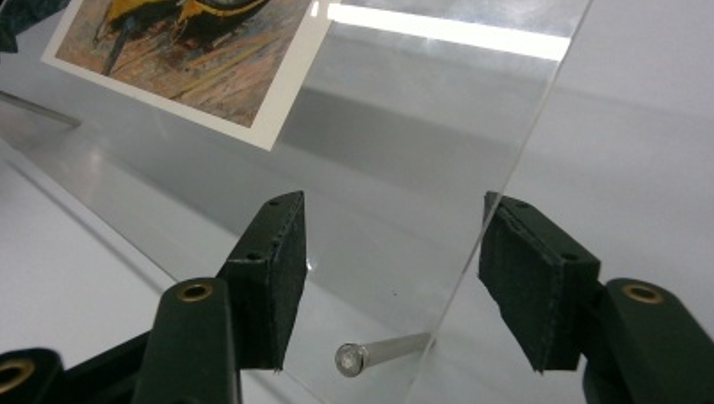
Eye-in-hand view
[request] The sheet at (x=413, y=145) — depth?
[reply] Around 21 cm
